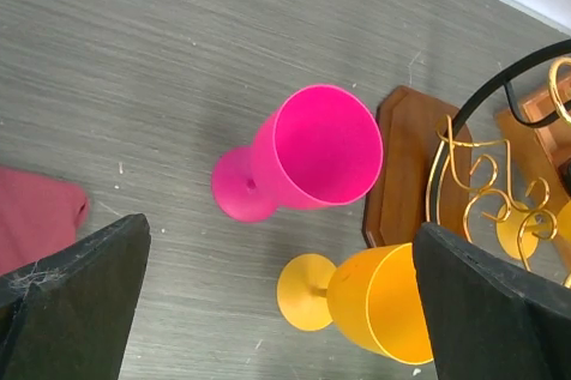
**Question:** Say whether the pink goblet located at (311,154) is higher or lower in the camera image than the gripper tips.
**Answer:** higher

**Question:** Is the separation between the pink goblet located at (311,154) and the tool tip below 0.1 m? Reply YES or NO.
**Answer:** NO

